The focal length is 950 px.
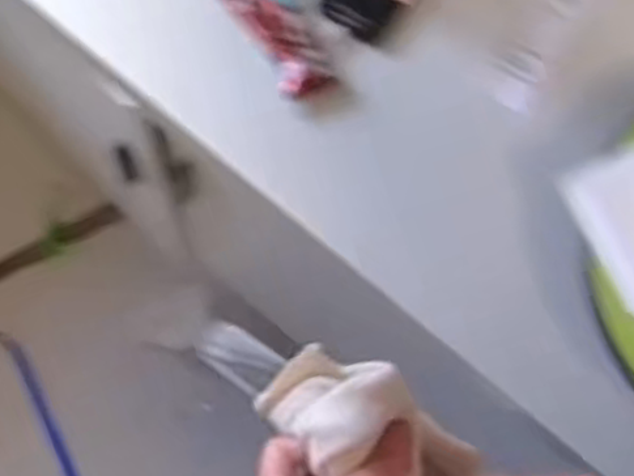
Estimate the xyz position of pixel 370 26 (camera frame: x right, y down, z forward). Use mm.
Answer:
(48, -194, 865)

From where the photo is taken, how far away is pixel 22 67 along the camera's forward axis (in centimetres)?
156.2

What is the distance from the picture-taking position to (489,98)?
84.7 cm

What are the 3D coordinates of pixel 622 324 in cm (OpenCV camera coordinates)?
(20.6, 5.8, 66.4)

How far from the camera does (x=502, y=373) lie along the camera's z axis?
2.617 feet

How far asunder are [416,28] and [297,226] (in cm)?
21.5

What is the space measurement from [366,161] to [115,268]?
846 millimetres

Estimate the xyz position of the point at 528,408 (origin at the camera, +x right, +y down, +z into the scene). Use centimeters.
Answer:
(17.1, 13.8, 79.6)

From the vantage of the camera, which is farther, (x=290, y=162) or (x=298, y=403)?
(x=290, y=162)

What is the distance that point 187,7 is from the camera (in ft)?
2.749

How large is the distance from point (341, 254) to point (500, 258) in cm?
13.5

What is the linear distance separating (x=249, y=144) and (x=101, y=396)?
0.843m

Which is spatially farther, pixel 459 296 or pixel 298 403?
pixel 459 296

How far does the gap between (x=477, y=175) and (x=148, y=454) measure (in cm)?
87.8

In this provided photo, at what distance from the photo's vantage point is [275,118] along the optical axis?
818mm

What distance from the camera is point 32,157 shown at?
173.6cm

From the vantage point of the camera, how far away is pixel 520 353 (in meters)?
0.809

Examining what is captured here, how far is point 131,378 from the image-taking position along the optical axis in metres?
1.528

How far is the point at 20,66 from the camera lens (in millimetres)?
1560

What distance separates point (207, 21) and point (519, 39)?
0.917 ft
